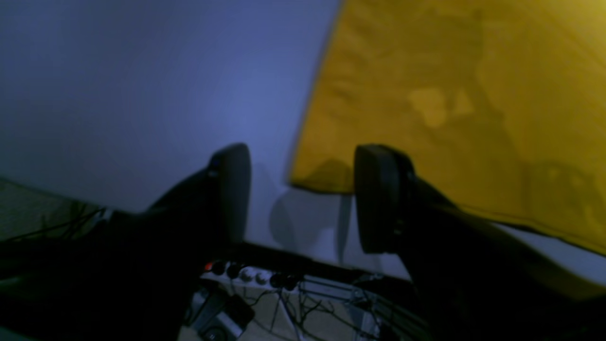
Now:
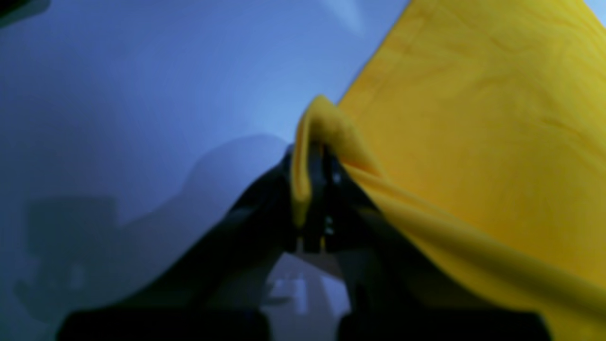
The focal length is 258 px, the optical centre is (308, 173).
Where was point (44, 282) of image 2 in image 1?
out of view
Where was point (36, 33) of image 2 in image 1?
out of view
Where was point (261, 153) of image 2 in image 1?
out of view
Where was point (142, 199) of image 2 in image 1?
out of view
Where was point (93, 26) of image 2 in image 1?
out of view
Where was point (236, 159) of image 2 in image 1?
out of view
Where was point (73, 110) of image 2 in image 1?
out of view
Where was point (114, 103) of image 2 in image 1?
out of view
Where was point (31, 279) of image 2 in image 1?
out of view
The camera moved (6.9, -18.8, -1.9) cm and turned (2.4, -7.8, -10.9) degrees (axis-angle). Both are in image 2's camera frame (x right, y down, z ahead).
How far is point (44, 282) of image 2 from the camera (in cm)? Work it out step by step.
In image 1: out of view, so can't triangulate
Depth by eye ≈ 16.3 cm
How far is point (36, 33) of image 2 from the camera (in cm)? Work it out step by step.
In image 1: out of view, so can't triangulate
Depth by eye ≈ 19.2 cm
